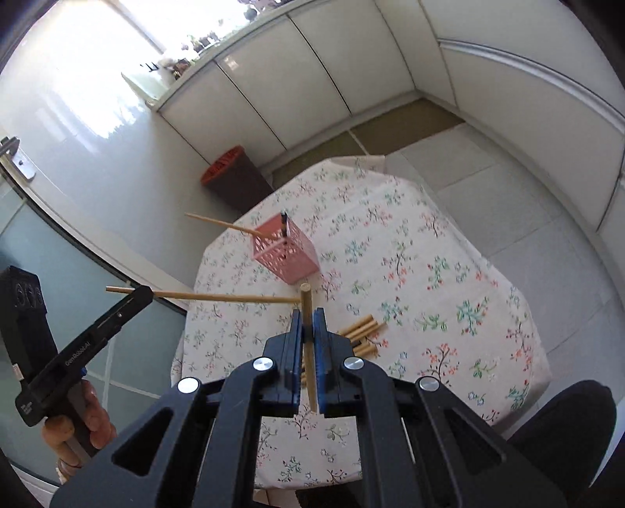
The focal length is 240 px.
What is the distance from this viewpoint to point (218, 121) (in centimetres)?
102.8

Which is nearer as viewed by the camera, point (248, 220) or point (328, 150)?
point (248, 220)

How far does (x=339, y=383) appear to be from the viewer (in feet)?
0.220

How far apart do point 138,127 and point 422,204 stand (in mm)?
1142

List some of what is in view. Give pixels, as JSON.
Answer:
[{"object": "orange liner", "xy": [222, 164]}, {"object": "wooden chopstick", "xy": [226, 297]}, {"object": "pink mesh basket", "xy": [285, 250]}]

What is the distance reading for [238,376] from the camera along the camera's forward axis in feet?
0.208

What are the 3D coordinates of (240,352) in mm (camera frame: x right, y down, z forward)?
(-128, 176, 417)

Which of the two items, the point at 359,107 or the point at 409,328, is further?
the point at 359,107

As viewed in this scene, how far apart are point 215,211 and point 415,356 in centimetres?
110.2

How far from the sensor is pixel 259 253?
0.371 meters

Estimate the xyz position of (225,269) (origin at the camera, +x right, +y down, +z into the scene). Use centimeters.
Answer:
(-20.9, 2.7, 58.7)

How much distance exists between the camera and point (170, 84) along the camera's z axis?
3.362 ft

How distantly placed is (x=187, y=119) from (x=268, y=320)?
1.139 meters

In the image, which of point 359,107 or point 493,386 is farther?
point 359,107

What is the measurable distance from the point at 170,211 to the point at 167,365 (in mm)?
606

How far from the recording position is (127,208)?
0.639 meters

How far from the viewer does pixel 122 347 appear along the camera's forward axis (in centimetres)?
39.2

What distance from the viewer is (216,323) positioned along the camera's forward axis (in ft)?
1.624
